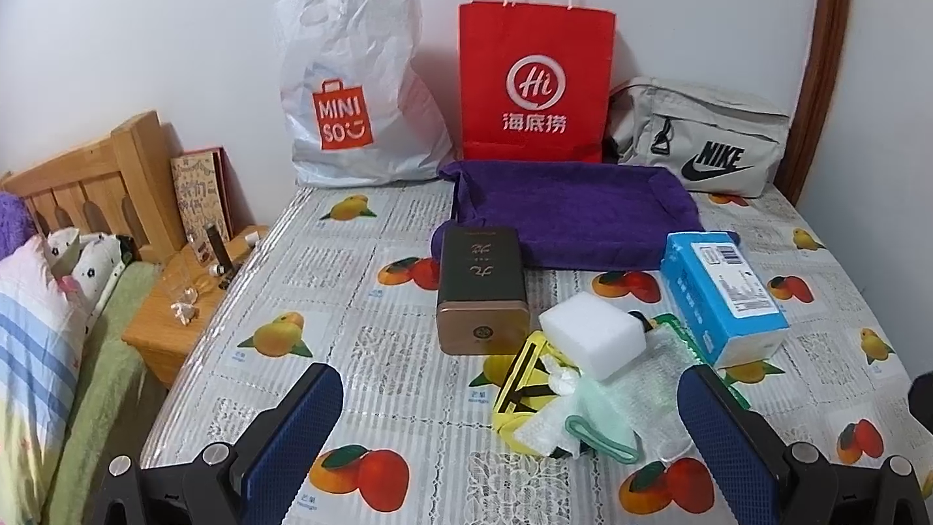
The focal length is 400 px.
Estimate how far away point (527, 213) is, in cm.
55.3
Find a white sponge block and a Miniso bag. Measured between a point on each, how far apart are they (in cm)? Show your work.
White sponge block: pixel (588, 330), depth ≈ 29.3 cm
Miniso bag: pixel (363, 121), depth ≈ 50.3 cm
Gap across the image ≈ 35.2 cm
Depth gap = 50.3 - 29.3 = 21.0 cm
Straight-line distance = √(gap across the image² + depth gap²) = √(35.2² + 21.0²) = 41.0 cm
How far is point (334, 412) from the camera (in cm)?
9.9
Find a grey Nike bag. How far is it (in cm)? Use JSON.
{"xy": [722, 142], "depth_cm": 59.1}
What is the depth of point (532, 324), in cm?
40.5
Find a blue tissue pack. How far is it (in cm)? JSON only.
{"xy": [737, 324], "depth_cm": 33.3}
